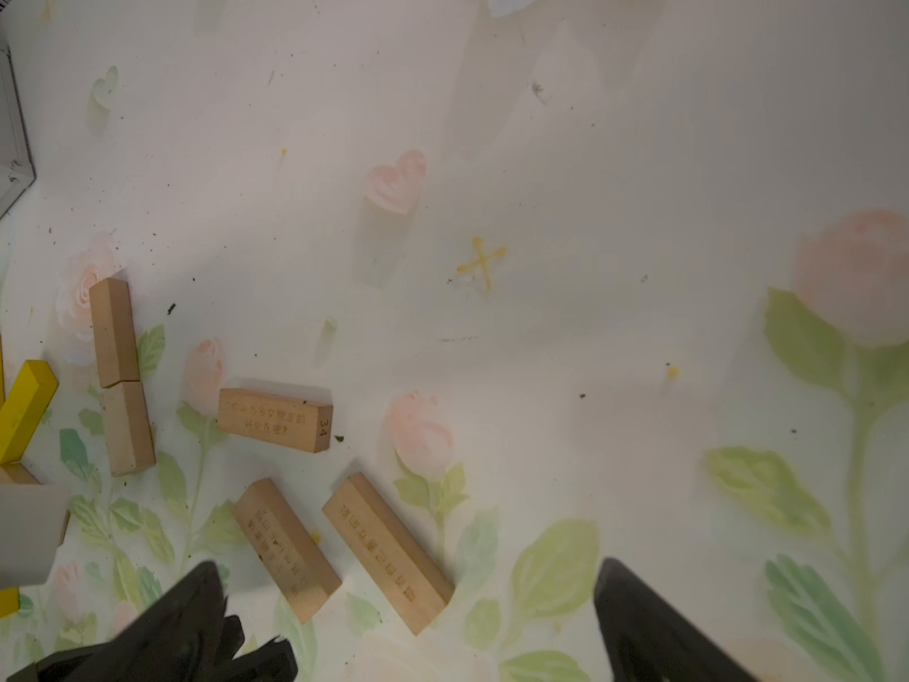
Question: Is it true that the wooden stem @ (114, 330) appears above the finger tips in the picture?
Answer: Yes.

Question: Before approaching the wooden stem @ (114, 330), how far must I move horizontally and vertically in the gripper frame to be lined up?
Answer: 0.220 metres left, 0.023 metres down.

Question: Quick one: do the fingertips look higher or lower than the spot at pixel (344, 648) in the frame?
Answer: Higher.

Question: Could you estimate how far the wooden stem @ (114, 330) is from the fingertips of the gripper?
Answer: Approximately 0.298 metres.

